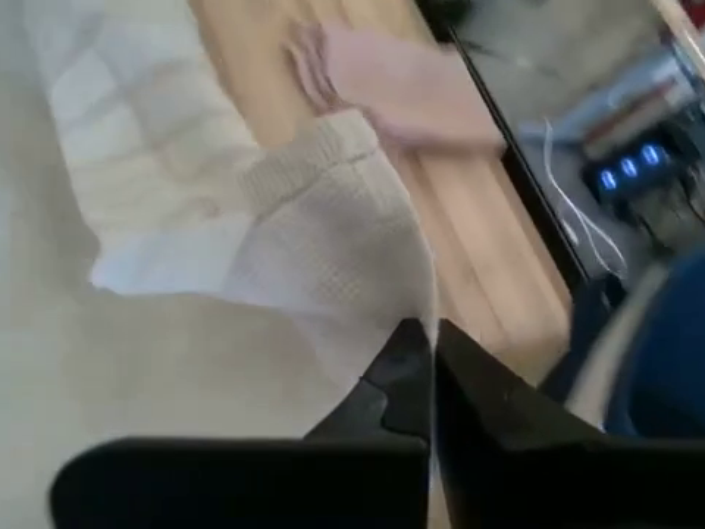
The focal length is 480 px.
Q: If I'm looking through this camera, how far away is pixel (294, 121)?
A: 0.35 m
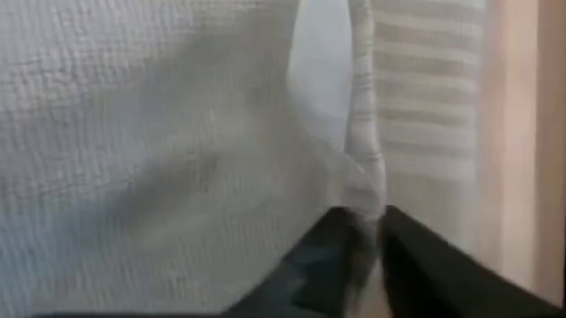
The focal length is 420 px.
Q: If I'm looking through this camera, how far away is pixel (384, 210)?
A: 0.10 m
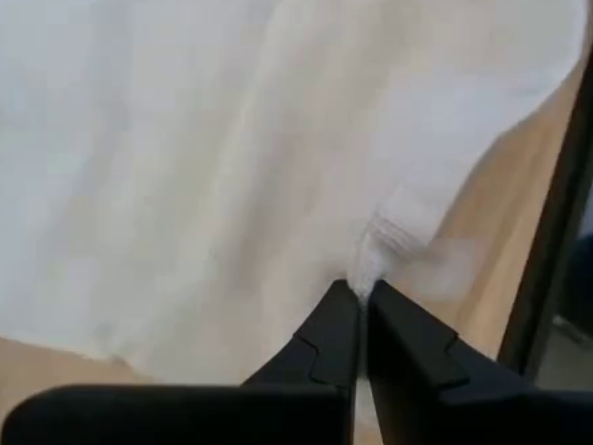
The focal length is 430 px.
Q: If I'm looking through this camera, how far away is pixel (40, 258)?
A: 0.21 m
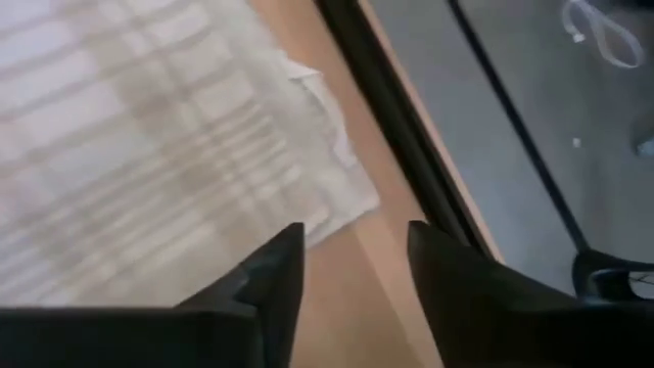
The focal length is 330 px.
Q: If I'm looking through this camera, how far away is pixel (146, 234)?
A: 0.17 m
